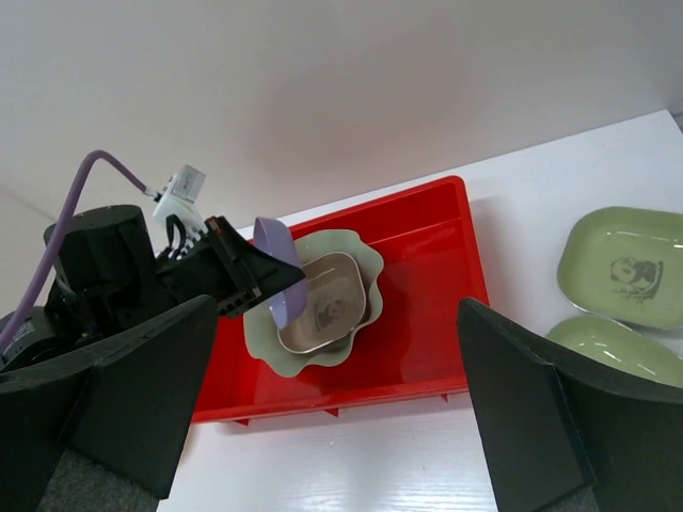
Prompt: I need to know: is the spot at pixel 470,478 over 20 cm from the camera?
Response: Yes

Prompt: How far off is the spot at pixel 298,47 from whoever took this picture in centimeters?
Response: 52.6 cm

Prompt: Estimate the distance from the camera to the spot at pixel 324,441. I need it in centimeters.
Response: 53.5 cm

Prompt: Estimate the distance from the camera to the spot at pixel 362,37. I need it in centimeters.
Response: 51.3 cm

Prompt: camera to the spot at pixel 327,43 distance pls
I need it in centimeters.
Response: 52.0 cm

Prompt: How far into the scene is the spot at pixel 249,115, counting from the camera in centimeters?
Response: 62.0 cm

